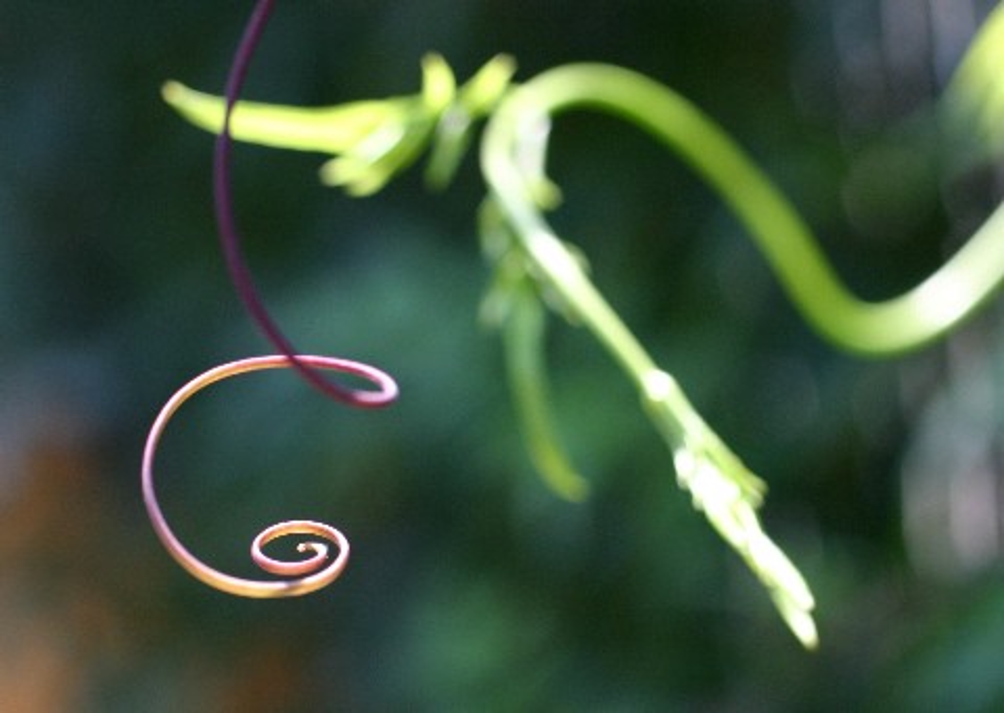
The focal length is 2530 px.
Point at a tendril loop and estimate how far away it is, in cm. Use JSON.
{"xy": [291, 527], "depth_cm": 18.3}
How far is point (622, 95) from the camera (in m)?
0.23
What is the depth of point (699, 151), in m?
0.23
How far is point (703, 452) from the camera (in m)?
0.18
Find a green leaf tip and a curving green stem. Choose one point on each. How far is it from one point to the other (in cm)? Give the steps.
Green leaf tip: at (367, 126), depth: about 22.4 cm
Curving green stem: at (770, 237), depth: about 23.6 cm
Difference in the image plane: about 3.8 cm
Depth difference = 23.6 - 22.4 = 1.2 cm
Straight-line distance = sqrt(difference in the image plane^2 + depth difference^2) = sqrt(3.8^2 + 1.2^2) = 4.0 cm
